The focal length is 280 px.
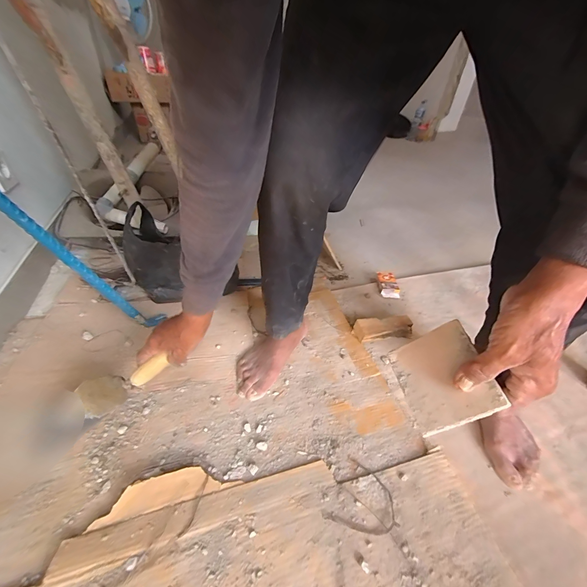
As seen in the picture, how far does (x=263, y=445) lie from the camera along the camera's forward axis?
49.5 centimetres

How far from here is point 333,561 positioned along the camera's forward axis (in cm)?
38.4

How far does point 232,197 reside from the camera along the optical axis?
0.969 ft

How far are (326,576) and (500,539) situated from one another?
27.0 cm

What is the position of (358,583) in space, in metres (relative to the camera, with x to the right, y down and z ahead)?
(0.085, 0.379, 0.368)

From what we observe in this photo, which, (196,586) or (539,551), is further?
(539,551)

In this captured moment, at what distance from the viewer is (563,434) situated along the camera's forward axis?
1.834 ft

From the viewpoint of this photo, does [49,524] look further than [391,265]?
No

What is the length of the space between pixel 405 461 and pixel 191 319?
0.438 meters

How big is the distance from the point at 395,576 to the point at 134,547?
35.3cm

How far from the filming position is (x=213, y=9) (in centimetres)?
17.7

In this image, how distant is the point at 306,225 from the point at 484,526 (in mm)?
519

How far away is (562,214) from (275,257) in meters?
0.319

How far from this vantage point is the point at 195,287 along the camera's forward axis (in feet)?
1.269

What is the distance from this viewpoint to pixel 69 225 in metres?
0.863

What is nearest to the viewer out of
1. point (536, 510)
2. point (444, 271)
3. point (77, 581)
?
point (77, 581)

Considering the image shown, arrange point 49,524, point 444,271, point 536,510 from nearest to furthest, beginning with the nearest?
point 49,524 < point 536,510 < point 444,271

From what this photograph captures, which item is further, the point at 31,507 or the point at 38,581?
the point at 31,507

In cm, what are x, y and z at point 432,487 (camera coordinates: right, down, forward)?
(22.8, 31.8, 46.3)

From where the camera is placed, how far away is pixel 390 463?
1.609 ft

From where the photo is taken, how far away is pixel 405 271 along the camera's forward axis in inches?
38.50

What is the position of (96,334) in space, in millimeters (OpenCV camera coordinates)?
(-463, 97, 662)

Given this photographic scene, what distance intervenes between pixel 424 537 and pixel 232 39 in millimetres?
618
